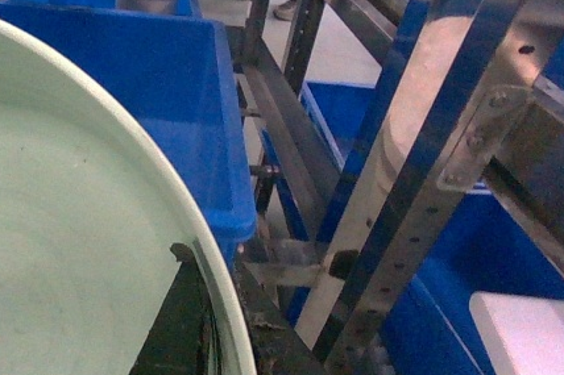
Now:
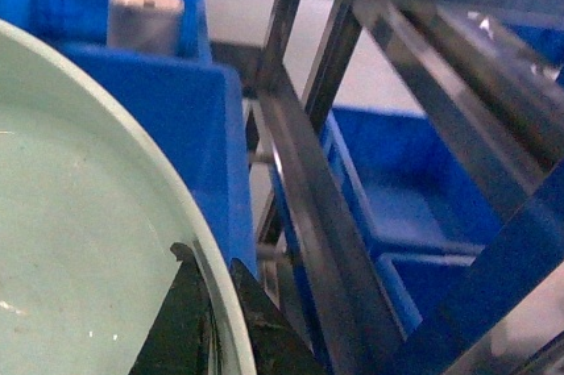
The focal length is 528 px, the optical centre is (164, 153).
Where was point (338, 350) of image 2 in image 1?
[309, 217]
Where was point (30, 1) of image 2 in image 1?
out of view
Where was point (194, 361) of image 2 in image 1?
on the gripper
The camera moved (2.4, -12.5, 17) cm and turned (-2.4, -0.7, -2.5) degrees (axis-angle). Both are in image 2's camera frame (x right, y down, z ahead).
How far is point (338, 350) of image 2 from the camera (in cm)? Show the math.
Same point in image 1: (309, 217)
Lens distortion: small
Without the rotation = (309, 217) rotated by (2.4, 0.7, 2.5) degrees = (313, 201)
Parallax in y = 201 - 350 = -149 px
Pixels from centre = 201 - 153 = 48 px
Depth = (focal length * move down - pixels from centre * move ahead) / parallax = (528 * (-12.5) - 48 * 17) / (-149) = (-6600 - 816) / (-149) = -7416 / (-149) = 49.8 cm
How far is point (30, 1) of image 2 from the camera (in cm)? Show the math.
Same point in image 1: out of view, so can't triangulate
Estimated depth: about 95.5 cm
